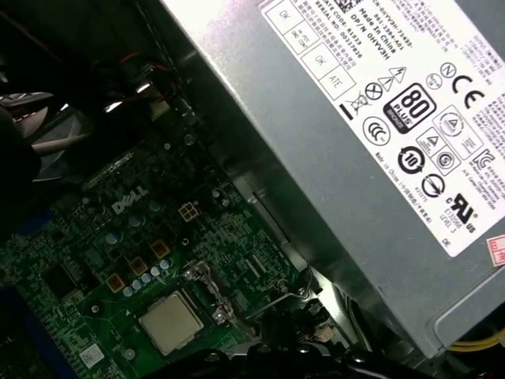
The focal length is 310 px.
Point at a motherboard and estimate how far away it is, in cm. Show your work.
Pixel: (147, 268)
Edges: (42, 350), (247, 204)
Apparent span = sqrt((247 - 42)^2 + (350 - 204)^2) = 252 px
Actual span ≈ 16.2 cm
Distance from the camera = focal length * actual span / apparent span = 310 * 16.2 / 252 = 19.9 cm
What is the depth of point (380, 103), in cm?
7.8
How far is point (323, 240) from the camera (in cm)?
9.6
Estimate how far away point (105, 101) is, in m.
0.173
